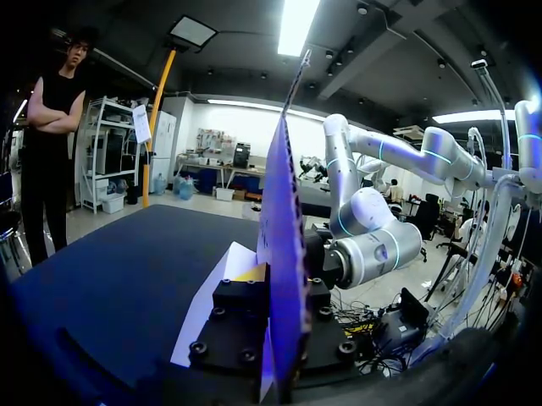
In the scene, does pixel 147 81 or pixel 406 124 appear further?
pixel 406 124

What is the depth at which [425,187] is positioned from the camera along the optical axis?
4.48 metres

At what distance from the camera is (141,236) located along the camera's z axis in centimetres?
42.1

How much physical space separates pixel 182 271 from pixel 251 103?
4943 mm

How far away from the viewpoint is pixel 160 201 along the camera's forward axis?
10.264 feet

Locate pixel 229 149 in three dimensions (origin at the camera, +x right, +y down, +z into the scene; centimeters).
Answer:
(-117.7, -135.9, 472.9)

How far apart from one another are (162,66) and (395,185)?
22.523 ft

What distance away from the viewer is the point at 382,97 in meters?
3.43

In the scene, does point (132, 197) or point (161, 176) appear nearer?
point (132, 197)

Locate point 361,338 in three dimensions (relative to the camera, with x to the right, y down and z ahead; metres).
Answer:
(0.553, 0.877, 0.750)

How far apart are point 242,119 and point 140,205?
11.423 ft

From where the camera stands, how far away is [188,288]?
289 mm

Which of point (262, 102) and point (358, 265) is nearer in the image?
point (358, 265)

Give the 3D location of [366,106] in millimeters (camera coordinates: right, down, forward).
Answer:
(2728, -2663, 4197)

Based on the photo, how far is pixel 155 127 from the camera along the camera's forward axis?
3260mm

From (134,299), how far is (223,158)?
4846 millimetres

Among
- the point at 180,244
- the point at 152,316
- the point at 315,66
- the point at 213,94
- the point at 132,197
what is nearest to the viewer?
the point at 152,316

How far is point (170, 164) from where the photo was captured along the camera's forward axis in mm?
4183

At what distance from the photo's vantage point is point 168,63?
727 mm

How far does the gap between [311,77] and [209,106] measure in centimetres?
299.1

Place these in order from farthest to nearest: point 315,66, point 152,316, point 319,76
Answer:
1. point 319,76
2. point 315,66
3. point 152,316

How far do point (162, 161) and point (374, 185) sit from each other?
442.9cm

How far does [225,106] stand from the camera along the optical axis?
460.6 centimetres
